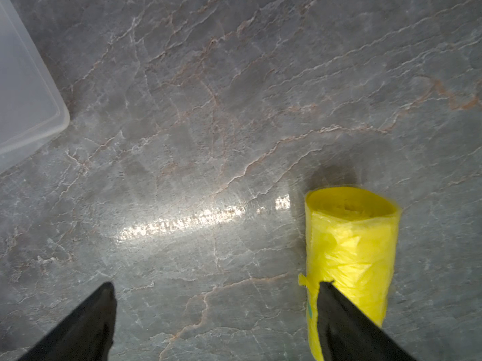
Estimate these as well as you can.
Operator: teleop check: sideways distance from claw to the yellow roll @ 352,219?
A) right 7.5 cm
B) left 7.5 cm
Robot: A
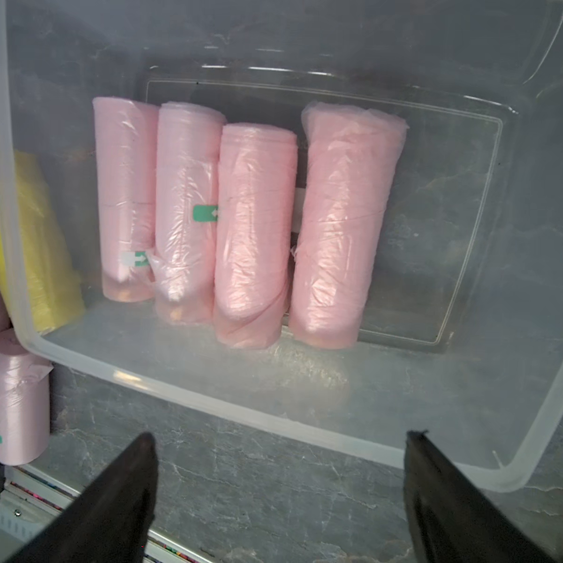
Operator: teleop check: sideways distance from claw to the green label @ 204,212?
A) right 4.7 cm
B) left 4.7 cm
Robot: B
